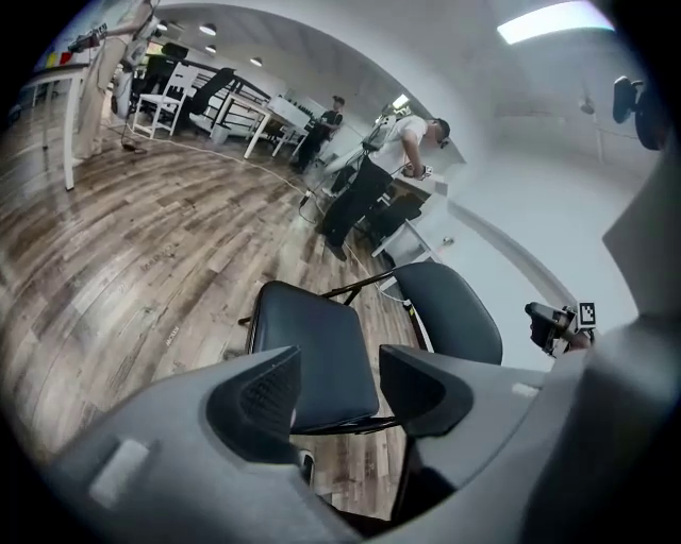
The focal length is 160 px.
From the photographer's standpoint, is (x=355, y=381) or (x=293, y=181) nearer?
(x=355, y=381)

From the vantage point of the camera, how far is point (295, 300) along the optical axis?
0.497 m

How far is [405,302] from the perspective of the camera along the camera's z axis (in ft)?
7.084

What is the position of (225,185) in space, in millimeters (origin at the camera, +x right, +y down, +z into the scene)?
(-1122, -829, 1269)

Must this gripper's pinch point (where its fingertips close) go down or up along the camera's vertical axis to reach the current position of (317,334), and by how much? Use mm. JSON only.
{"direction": "down", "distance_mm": 145}

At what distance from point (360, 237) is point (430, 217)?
4.198 feet

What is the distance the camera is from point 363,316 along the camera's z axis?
1397 millimetres

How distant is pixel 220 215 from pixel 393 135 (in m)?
1.585

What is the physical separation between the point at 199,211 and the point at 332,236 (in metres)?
1.272

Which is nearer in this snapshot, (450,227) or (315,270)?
(315,270)

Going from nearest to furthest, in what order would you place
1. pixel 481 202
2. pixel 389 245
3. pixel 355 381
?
pixel 355 381 < pixel 481 202 < pixel 389 245

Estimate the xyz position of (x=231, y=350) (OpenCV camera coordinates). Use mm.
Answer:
(-480, 357, 590)

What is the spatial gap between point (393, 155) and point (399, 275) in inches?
50.29

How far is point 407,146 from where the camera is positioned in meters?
1.041

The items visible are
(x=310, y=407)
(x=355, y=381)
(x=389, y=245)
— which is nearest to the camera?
(x=310, y=407)

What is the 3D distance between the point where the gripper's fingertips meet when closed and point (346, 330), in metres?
0.476

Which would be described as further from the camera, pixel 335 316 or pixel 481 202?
pixel 481 202

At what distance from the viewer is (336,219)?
1.725m

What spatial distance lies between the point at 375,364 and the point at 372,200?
4.882ft

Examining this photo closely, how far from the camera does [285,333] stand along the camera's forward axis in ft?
1.327

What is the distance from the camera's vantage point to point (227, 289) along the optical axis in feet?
2.477

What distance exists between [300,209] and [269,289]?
174.7 cm

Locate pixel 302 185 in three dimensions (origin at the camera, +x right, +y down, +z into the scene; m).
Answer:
(-0.686, -1.567, 2.734)

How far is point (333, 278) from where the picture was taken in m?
1.462

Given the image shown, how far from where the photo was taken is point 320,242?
5.733ft

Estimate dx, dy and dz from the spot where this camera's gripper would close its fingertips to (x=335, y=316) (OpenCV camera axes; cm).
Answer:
(-2.3, 11.5, 45.8)

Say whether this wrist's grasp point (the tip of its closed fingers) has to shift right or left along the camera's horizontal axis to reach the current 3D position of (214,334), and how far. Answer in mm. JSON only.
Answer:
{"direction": "left", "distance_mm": 566}
